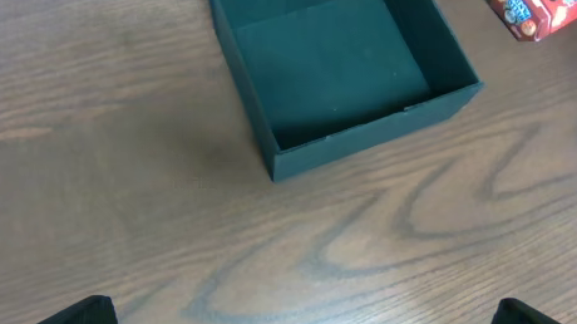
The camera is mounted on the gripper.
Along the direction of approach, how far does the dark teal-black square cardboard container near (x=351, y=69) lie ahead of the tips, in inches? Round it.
15 inches
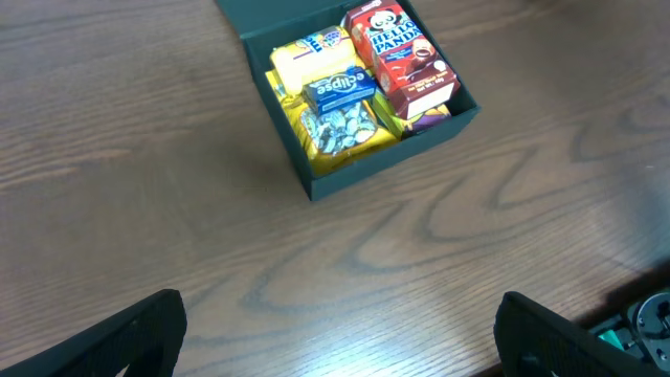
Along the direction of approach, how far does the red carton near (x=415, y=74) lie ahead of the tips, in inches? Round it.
12 inches
